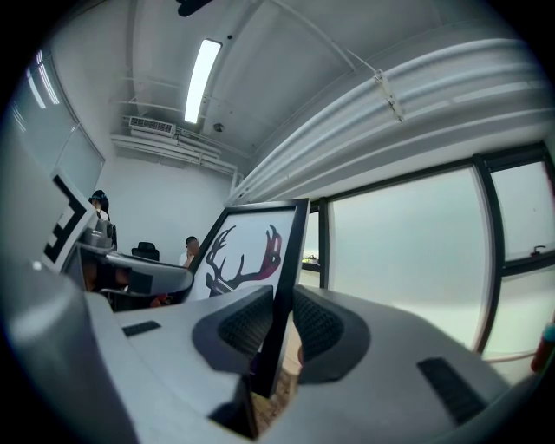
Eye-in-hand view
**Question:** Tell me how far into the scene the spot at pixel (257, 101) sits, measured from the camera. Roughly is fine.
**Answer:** 1.6m

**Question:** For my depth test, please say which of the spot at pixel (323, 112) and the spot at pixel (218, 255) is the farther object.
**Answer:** The spot at pixel (323, 112)

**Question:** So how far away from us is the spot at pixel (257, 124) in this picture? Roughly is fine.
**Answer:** 2.1m

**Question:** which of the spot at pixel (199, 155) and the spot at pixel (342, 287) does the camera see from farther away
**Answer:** The spot at pixel (199, 155)

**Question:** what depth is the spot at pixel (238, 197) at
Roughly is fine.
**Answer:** 2.4m

